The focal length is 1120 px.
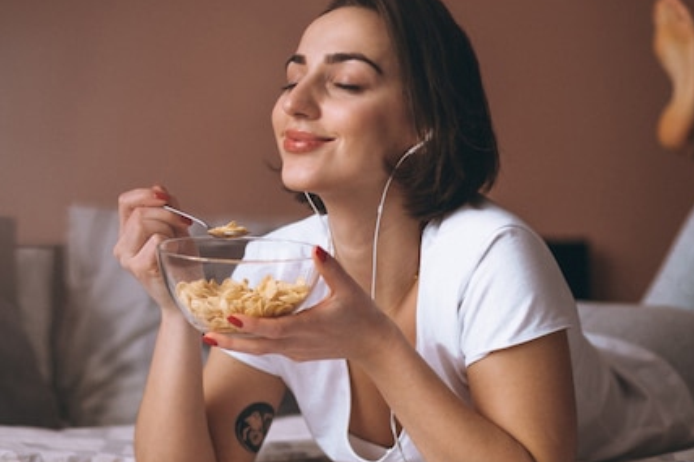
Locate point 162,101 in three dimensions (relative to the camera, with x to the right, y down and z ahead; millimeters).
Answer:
(-376, -265, 2286)

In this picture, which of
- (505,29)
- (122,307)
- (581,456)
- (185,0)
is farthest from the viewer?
(505,29)

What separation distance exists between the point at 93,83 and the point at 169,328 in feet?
3.66

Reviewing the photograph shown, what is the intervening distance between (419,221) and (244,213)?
1163 millimetres

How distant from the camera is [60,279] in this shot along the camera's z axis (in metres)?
1.92

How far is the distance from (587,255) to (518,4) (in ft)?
2.13

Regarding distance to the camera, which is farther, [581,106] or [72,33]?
[581,106]

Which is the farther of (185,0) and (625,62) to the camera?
(625,62)

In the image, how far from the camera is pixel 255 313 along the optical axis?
2.95 feet

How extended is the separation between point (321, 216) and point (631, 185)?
5.73 ft

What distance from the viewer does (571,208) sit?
2.84 metres

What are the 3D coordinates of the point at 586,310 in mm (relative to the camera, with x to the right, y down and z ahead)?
(403, 134, 1908)

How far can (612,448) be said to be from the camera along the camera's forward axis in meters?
1.45

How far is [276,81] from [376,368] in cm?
142

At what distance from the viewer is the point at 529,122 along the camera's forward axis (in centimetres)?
280

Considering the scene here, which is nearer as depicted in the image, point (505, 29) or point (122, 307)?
point (122, 307)

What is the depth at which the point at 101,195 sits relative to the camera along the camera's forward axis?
212 cm

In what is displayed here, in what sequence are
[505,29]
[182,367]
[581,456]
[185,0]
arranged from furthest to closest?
1. [505,29]
2. [185,0]
3. [581,456]
4. [182,367]

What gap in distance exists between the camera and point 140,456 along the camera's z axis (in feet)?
3.99

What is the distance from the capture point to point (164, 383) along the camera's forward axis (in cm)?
122

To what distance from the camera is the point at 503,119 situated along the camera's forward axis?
2823 mm

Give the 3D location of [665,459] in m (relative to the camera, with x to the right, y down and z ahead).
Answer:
(0.39, 0.28, 1.40)

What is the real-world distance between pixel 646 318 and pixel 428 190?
756 mm
